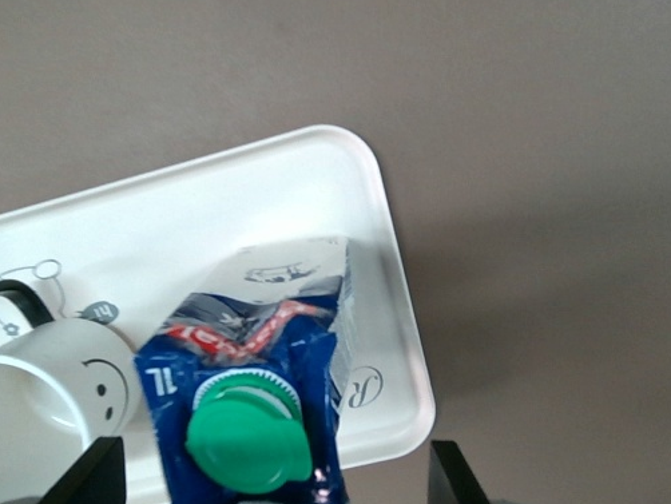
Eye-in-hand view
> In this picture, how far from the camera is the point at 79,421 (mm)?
~267 millimetres
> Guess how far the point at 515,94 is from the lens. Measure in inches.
~12.4 inches
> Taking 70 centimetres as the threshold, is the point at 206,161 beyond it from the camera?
No
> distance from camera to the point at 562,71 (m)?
~0.313 metres
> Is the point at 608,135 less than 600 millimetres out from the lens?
Yes
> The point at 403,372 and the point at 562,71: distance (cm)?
~20.8 centimetres
